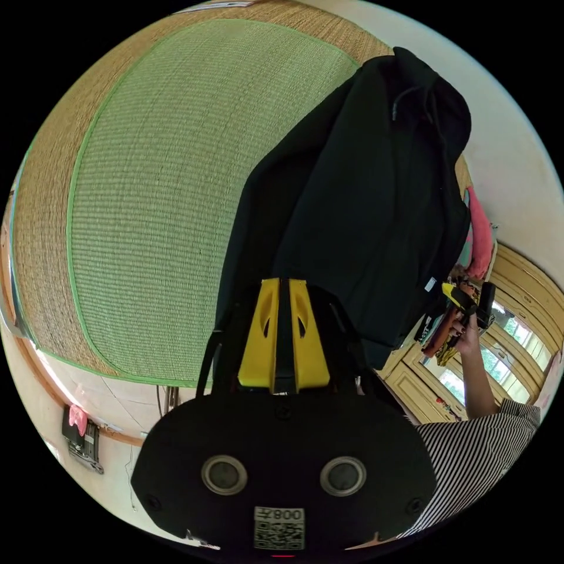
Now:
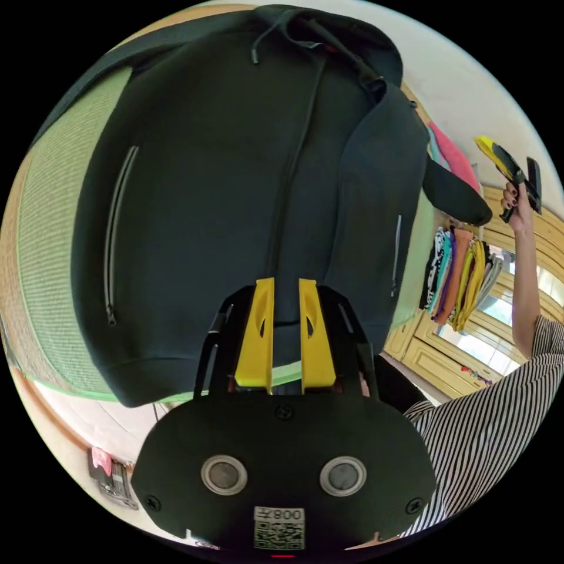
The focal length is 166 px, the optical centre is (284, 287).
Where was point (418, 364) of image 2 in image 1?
[399, 386]
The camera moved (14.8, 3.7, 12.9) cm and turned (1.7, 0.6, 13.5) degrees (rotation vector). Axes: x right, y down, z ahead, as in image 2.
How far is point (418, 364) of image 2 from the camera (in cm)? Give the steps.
Match in image 1: (399, 386)
Lens distortion: too large to triangulate
Depth ~ 144.0 cm
